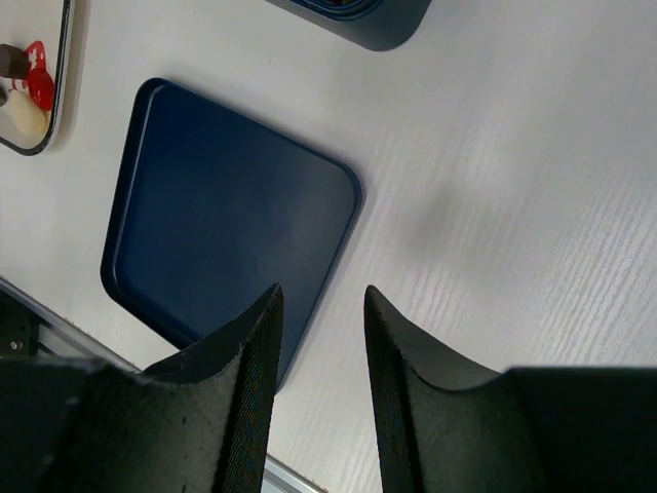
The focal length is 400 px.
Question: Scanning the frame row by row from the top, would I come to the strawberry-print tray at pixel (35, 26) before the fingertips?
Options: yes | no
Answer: yes

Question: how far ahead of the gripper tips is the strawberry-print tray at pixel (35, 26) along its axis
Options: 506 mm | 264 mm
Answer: 264 mm

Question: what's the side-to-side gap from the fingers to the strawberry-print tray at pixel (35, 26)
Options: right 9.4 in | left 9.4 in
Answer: left 9.4 in

